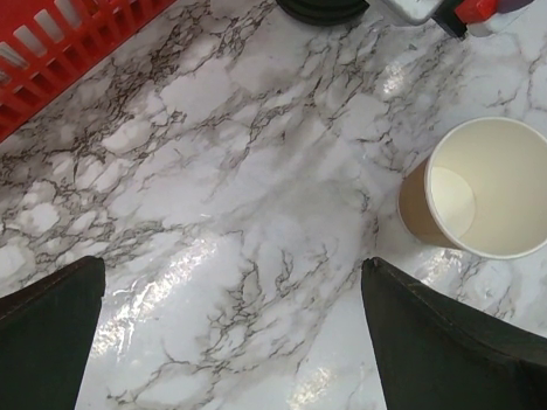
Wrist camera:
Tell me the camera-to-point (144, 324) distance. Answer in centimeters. 34.2 cm
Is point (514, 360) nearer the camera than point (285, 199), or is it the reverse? point (514, 360)
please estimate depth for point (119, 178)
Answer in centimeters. 35.5 cm
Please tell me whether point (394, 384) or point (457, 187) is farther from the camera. point (457, 187)
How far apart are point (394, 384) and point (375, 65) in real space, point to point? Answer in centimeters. 31.4 cm
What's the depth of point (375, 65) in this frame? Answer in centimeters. 38.3 cm
